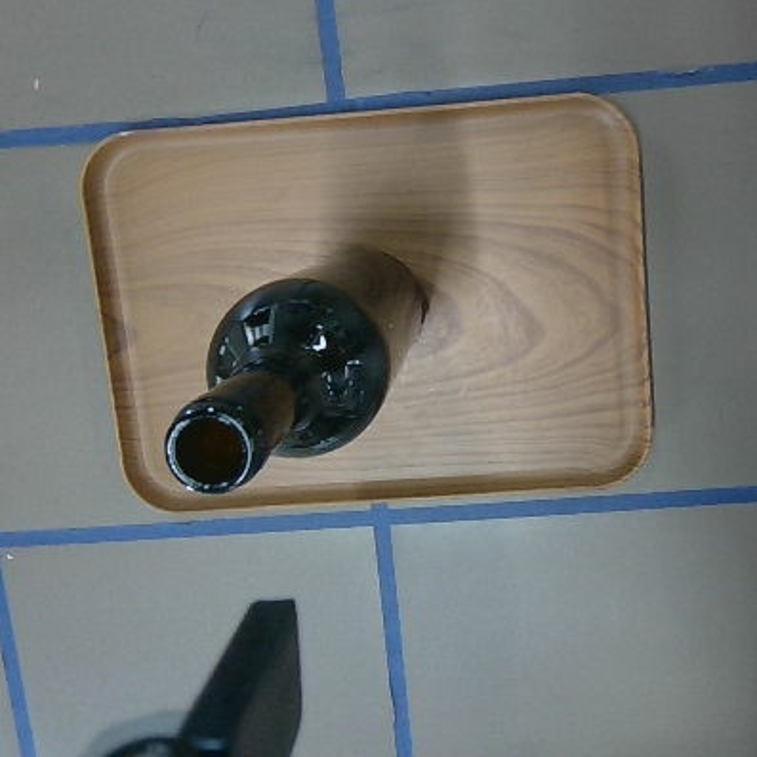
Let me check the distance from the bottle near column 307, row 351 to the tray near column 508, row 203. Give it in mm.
193 mm
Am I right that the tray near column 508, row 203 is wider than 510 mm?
no
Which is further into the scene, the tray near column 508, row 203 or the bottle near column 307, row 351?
the tray
